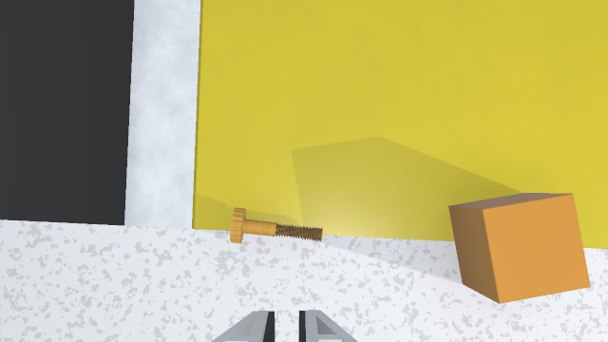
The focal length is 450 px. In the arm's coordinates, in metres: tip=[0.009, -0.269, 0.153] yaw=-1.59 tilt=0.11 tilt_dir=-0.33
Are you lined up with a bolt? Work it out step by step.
Bolt: pixel (268, 228)
Spot straight below the gripper: (286, 266)
Gap right in the image ≈ -0.009 m
Gap up in the image ≈ 0.023 m
Image right, in the arm's axes = (cos(yaw), sin(yaw)) = (cos(-1.59), sin(-1.59)) = (-0.019, -1.000)
Image up, in the arm's axes = (-sin(yaw), cos(yaw)) = (1.000, -0.019)
Move = gap right · image right + gap up · image up = -0.009 · (-0.019, -1.000) + 0.023 · (1.000, -0.019) = (0.023, 0.009) m
Goal = tip + move = (0.009, -0.269) + (0.023, 0.009) = (0.032, -0.260) m
Distance to move = √(0.023² + 0.009²) = 0.025 m
Lined up (within 0.02 m)? 0.025 ≥ 0.02, so no
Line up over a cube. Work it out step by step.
Cube: pixel (520, 246)
Spot straight below the gripper: (286, 266)
Gap right in the image ≈ 0.112 m
Gap up in the image ≈ 0.015 m
Image right, in the arm's axes = (cos(yaw), sin(yaw)) = (cos(-1.59), sin(-1.59)) = (-0.019, -1.000)
Image up, in the arm's axes = (-sin(yaw), cos(yaw)) = (1.000, -0.019)
Move = gap right · image right + gap up · image up = 0.112 · (-0.019, -1.000) + 0.015 · (1.000, -0.019) = (0.013, -0.112) m
Goal = tip + move = (0.009, -0.269) + (0.013, -0.112) = (0.022, -0.381) m
Distance to move = √(0.013² + (-0.112)²) = 0.113 m
Lined up before moving (within 0.02 m)? 0.113 ≥ 0.02, so no
